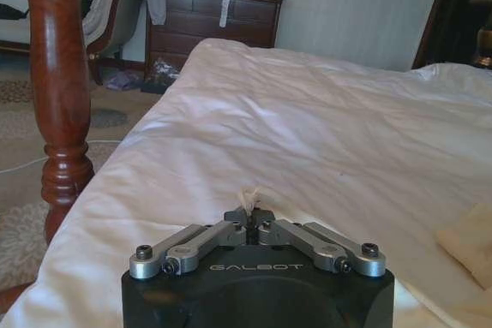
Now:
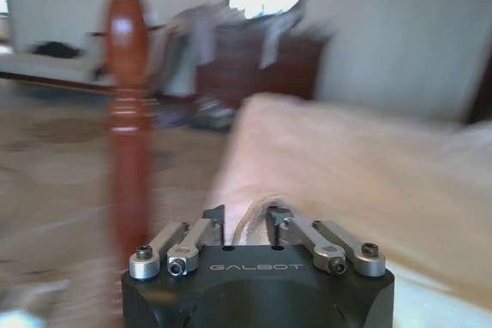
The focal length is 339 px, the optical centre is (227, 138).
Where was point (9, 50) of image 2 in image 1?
out of view
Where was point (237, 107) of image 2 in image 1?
hidden
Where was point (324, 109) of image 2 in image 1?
[273, 50]
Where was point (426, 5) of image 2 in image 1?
out of view
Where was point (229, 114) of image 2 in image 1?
hidden
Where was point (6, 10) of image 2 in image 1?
out of view
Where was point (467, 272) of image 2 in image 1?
[395, 142]
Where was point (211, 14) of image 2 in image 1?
out of view
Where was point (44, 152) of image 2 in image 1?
out of view
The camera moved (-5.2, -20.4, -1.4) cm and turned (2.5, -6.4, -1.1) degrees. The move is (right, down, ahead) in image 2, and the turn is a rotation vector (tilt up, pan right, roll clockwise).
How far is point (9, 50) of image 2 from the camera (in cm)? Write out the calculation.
In image 1: out of view, so can't triangulate
Depth by eye ≈ 373.9 cm
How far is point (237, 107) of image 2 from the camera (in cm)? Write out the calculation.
In image 1: hidden, so can't triangulate
Depth by eye ≈ 315.5 cm
